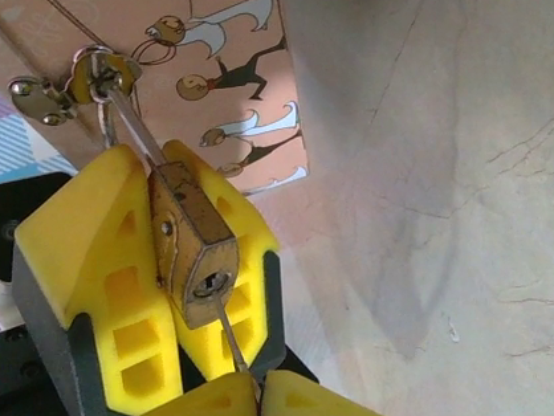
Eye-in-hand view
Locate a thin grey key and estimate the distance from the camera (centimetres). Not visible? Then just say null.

x=231, y=338, 12.8 centimetres

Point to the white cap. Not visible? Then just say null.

null

